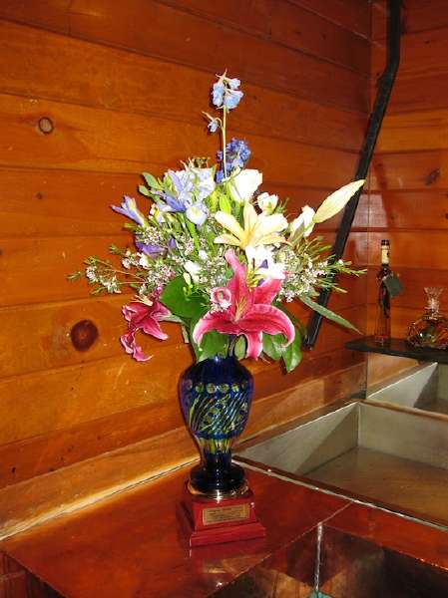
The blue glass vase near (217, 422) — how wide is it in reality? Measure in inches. 4.5 in
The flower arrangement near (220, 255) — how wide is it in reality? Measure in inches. 20.4 in
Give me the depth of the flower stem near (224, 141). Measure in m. 1.748 m
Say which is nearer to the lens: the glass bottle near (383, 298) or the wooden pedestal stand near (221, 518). the wooden pedestal stand
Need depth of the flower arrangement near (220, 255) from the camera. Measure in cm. 176.0 cm
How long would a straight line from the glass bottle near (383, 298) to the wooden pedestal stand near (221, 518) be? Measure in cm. 108.0 cm
